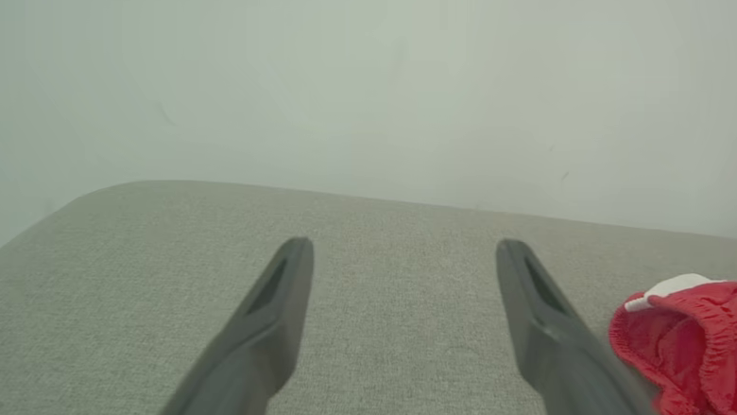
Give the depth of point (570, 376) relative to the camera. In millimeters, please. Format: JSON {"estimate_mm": 70}
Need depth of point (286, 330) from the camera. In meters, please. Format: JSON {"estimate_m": 0.084}
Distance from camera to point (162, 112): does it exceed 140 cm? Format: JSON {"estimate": false}
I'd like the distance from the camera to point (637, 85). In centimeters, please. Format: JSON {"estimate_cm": 61.8}
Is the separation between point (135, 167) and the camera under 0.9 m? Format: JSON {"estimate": true}
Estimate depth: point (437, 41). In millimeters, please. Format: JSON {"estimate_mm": 609}
